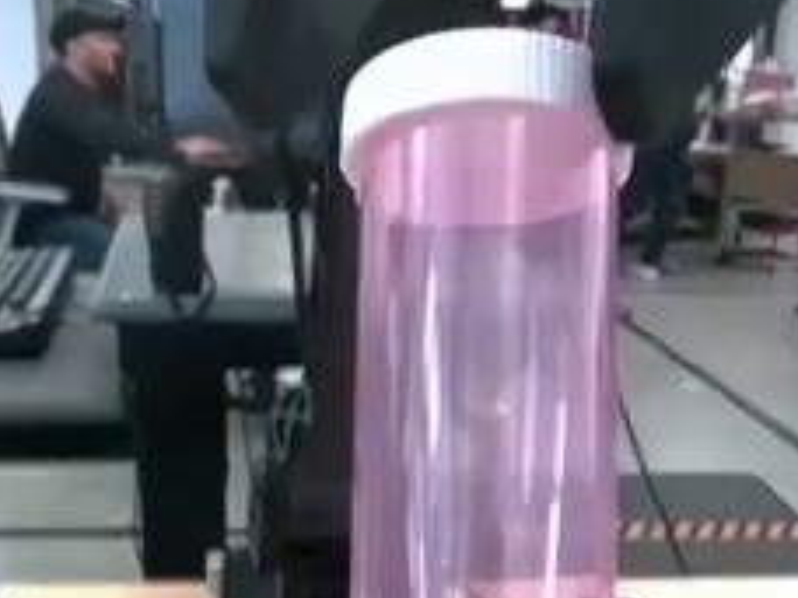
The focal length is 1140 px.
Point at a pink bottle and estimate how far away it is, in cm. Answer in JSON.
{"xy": [481, 152], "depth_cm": 9.5}
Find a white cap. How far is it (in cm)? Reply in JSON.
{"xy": [463, 64], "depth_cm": 9.5}
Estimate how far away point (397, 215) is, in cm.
9.7
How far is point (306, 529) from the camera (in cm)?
53.4
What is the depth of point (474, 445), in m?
0.092
